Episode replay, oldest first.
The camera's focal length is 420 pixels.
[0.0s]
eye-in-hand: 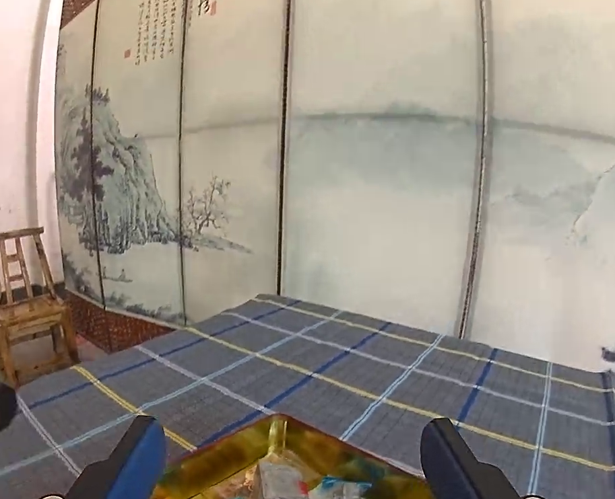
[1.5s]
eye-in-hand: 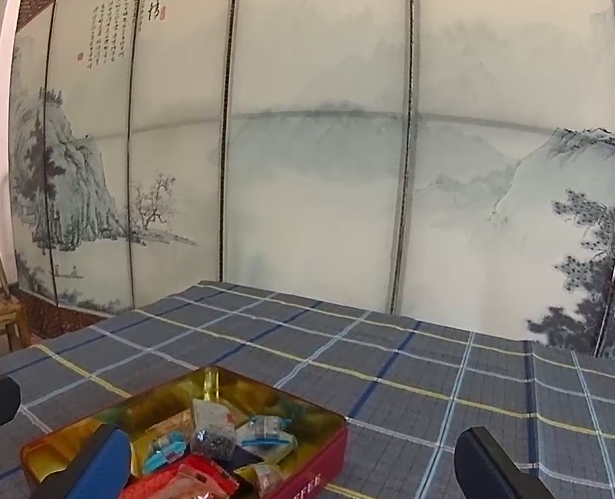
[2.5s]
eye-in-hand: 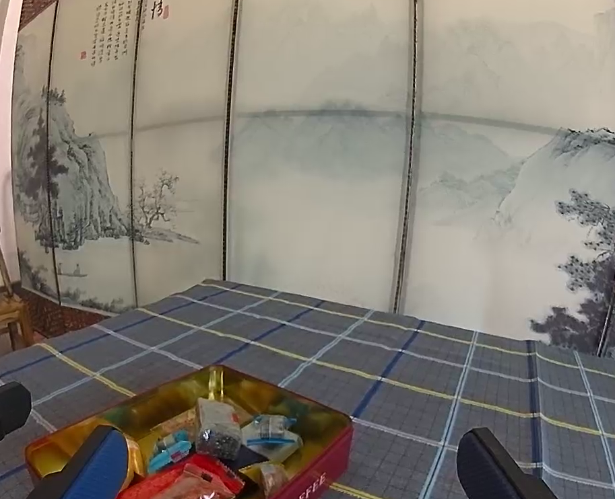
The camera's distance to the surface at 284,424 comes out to 1.2 feet.
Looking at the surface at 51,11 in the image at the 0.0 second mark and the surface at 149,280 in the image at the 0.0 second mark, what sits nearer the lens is the surface at 149,280 in the image at the 0.0 second mark.
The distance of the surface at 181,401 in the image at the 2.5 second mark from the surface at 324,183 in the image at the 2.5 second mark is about 2.3 feet.
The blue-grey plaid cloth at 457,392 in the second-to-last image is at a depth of 1.6 feet.
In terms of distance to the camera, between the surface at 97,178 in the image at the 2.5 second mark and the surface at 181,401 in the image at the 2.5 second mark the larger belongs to the surface at 97,178 in the image at the 2.5 second mark.
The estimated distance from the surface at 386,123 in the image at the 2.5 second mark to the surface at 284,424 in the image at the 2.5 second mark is 2.4 feet.
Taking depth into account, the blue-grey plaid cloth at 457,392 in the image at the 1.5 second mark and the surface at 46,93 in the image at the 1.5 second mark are 6.1 feet apart.
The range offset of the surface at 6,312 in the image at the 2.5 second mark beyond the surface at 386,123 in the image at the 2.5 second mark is 2.2 feet.
